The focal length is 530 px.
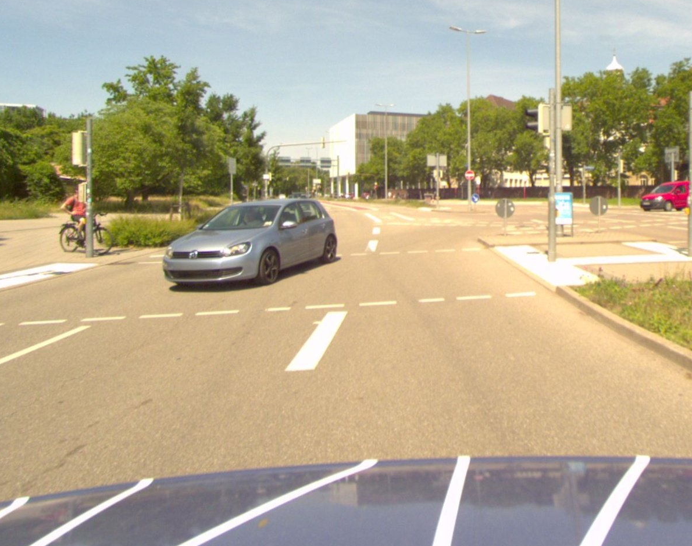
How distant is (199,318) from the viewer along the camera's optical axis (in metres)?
8.20

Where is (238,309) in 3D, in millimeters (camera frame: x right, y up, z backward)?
(-1433, -492, -8514)

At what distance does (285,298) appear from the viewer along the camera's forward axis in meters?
9.15

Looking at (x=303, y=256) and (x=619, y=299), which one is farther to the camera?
(x=303, y=256)

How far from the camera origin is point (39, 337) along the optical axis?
7.80m

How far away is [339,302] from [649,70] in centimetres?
7434

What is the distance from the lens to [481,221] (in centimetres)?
2551

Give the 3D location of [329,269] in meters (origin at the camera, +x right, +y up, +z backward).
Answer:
(-0.20, 0.10, -11.85)

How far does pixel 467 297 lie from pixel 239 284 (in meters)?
3.64

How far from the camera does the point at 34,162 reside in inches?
1762

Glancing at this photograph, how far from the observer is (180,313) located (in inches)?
340

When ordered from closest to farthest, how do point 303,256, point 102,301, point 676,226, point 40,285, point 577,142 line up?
point 102,301 < point 303,256 < point 40,285 < point 676,226 < point 577,142

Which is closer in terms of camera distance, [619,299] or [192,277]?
[619,299]

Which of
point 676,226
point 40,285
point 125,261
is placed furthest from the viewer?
point 676,226

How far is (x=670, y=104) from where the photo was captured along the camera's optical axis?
58.2m

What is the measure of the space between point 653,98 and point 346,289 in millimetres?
68763

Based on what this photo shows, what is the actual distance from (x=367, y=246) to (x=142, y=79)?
47431 mm

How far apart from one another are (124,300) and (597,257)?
9.47 m

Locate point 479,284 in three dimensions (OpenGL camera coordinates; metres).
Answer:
(2.42, -0.22, -9.18)

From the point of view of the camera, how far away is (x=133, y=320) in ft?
27.5

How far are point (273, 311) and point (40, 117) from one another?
304ft

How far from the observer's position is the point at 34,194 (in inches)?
1674

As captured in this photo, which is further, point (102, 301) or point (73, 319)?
point (102, 301)
